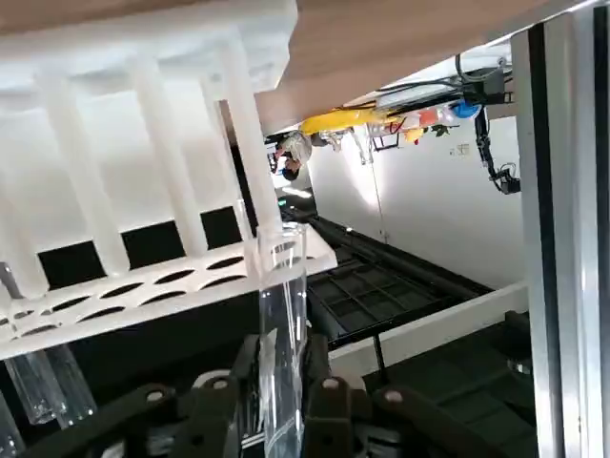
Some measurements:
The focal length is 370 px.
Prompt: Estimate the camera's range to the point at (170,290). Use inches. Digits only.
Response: 6.7

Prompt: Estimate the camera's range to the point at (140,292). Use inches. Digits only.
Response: 6.9

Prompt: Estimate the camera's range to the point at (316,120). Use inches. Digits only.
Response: 30.2

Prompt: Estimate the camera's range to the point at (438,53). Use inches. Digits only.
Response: 11.3

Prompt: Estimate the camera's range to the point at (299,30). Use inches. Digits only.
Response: 6.0

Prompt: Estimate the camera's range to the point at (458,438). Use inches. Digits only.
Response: 3.3

